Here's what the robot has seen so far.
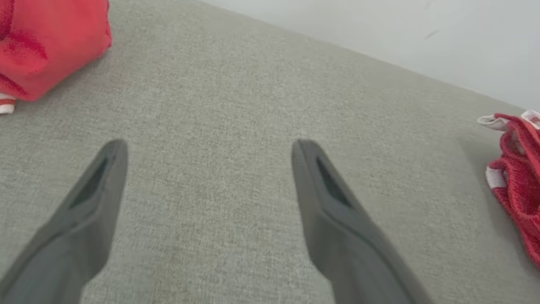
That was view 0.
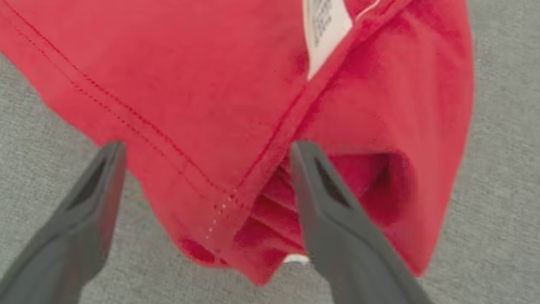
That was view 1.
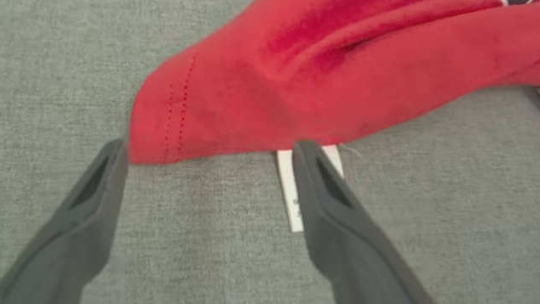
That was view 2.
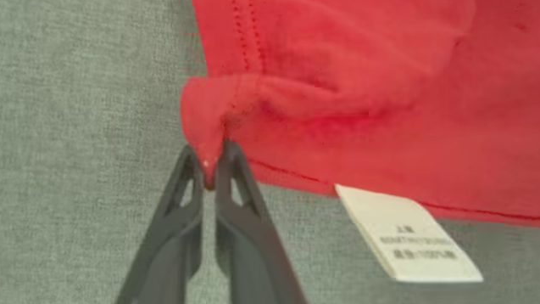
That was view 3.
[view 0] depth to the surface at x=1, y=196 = 17.0 cm
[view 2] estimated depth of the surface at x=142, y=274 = 12.9 cm
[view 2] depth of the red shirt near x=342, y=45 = 15.8 cm
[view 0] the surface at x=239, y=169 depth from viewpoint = 23.3 cm
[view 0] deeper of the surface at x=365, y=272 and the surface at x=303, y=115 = the surface at x=303, y=115
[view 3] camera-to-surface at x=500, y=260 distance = 19.2 cm
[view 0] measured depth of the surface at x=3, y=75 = 17.6 cm
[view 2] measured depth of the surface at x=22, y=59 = 13.8 cm
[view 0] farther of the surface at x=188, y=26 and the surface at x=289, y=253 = the surface at x=188, y=26
